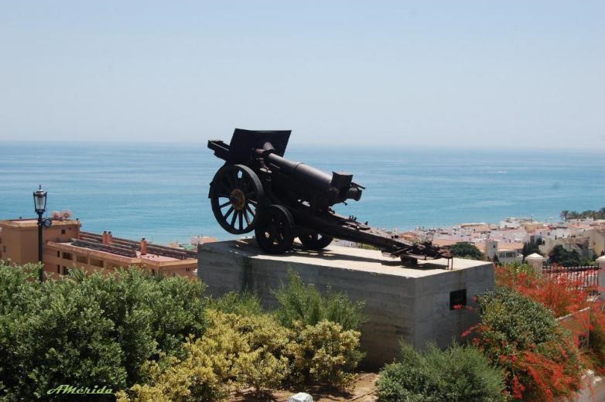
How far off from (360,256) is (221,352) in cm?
440

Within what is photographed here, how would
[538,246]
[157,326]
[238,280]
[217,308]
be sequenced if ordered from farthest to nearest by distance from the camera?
[538,246] > [238,280] > [217,308] > [157,326]

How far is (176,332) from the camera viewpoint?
9.42 meters

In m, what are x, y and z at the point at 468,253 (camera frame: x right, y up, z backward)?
(11.48, -3.67, -49.62)

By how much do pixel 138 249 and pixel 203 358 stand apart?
127 feet

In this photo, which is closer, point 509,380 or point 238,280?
point 509,380

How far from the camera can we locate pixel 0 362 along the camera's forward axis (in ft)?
26.2

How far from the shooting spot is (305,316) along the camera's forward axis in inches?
396

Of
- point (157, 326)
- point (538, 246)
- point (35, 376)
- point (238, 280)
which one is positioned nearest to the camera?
point (35, 376)

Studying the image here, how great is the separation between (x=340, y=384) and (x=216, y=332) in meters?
1.82

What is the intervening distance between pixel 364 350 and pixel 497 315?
6.77ft

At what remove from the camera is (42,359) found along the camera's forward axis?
7.78 meters

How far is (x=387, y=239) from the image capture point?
38.7ft

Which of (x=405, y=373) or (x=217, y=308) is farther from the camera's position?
(x=217, y=308)

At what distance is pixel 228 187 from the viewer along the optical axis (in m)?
13.5

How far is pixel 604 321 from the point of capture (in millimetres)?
12664

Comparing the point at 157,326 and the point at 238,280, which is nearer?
the point at 157,326

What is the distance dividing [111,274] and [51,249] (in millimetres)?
38531

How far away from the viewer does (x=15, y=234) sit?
43.5 metres

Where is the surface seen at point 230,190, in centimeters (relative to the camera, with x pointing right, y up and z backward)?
(-136, 20, -1348)

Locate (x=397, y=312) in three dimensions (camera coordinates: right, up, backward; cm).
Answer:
(142, -167, -1071)

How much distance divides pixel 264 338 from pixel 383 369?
6.38 feet

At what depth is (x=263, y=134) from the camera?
13.7 m
